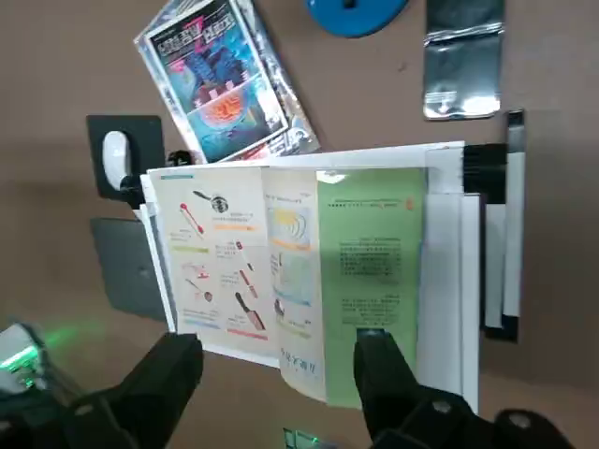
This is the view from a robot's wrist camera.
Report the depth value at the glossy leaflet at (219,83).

19.9 in

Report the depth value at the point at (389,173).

11.8 in

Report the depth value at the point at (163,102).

23.5 in

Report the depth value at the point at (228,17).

19.1 in

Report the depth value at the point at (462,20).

14.5 in

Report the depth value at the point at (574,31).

13.1 in

